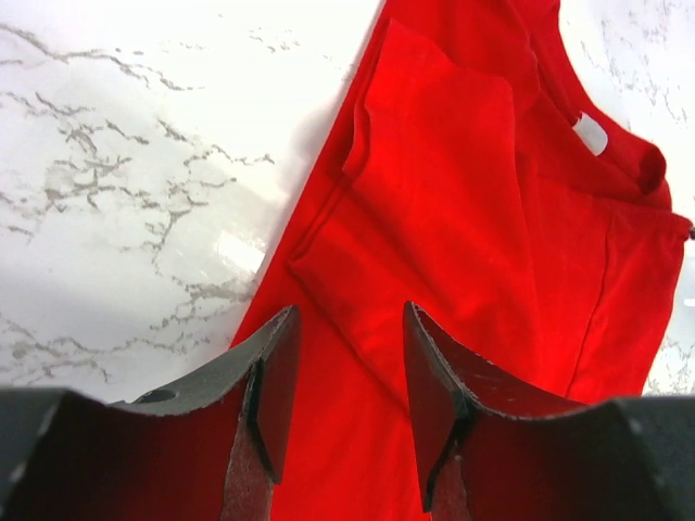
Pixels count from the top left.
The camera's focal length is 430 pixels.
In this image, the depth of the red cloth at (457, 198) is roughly seventeen centimetres.
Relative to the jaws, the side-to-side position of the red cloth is four centimetres right.
